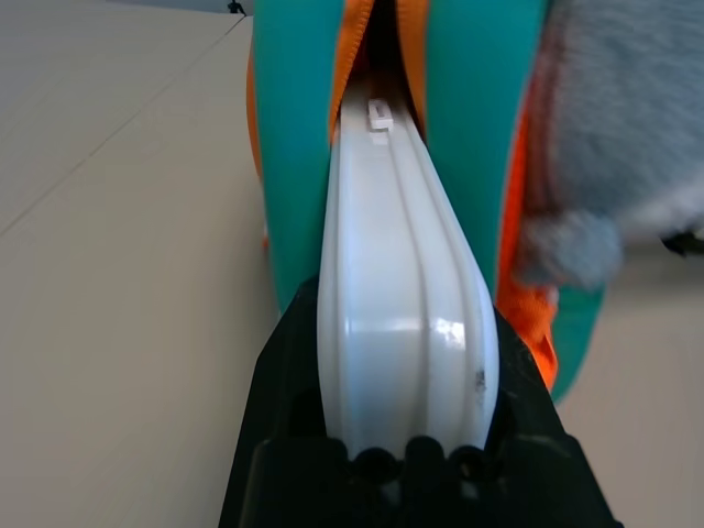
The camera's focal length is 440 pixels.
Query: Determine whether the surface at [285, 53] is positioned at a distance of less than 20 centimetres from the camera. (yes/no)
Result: Yes
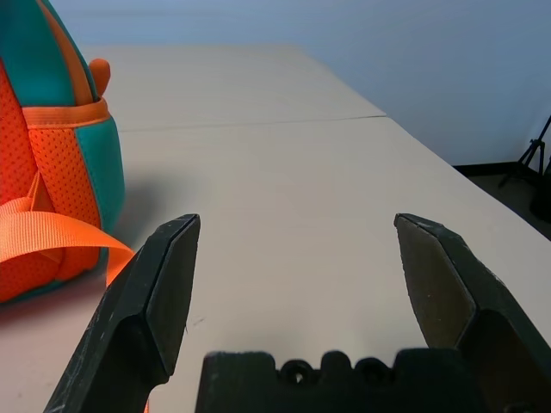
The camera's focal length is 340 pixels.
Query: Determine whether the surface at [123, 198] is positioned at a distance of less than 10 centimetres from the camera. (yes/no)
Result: No
